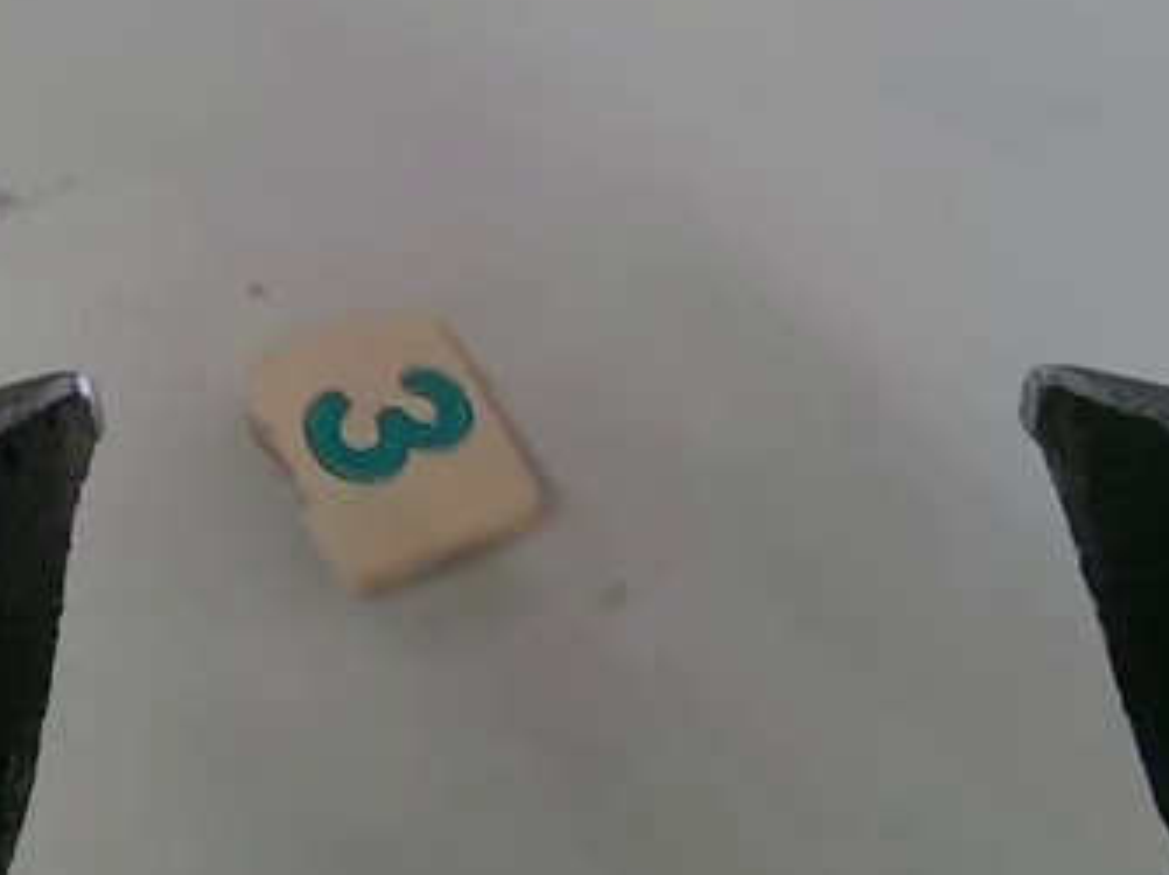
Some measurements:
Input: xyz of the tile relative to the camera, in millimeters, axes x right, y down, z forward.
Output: (-6, 11, 168)
